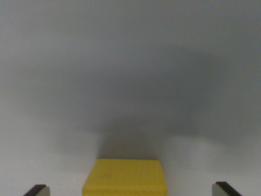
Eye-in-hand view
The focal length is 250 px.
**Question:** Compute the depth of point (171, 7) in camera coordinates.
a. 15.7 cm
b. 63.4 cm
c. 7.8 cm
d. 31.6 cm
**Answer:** a

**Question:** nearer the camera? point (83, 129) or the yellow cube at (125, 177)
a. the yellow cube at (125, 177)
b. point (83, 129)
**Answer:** a

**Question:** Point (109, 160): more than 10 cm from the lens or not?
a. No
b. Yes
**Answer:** b

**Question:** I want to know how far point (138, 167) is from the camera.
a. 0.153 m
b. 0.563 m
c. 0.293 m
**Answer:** a

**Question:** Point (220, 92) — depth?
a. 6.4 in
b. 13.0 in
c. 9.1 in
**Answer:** a

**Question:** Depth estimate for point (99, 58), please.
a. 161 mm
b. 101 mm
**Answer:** a

